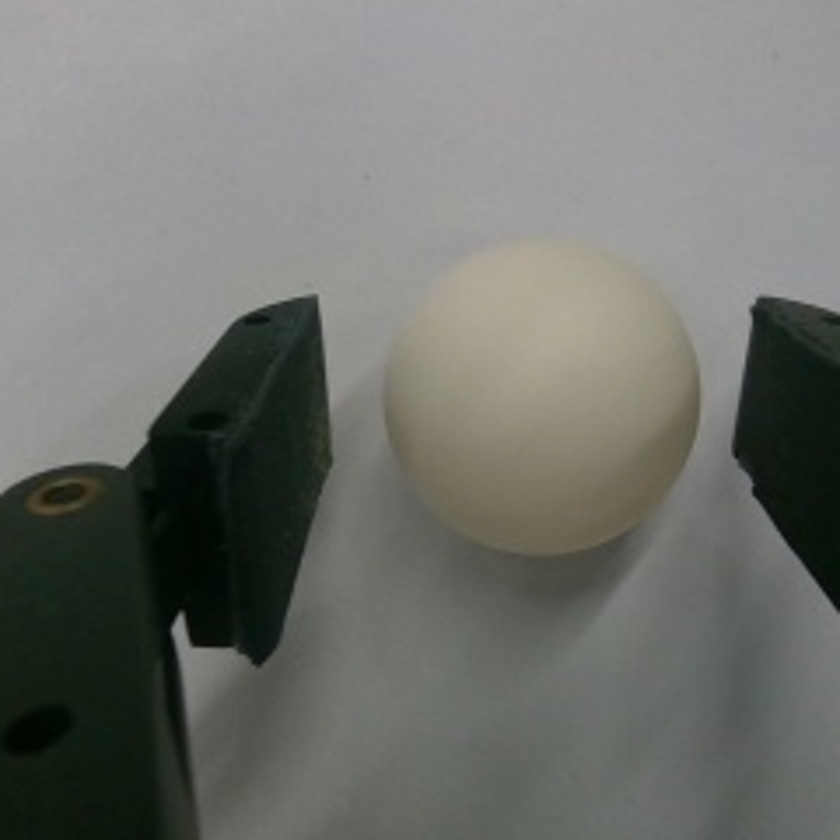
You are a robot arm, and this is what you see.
(1) Planning a pinch grasp on the smooth cream ball seen at <540, 390>: how wide is it in mm? Just the number.
Solution: 36
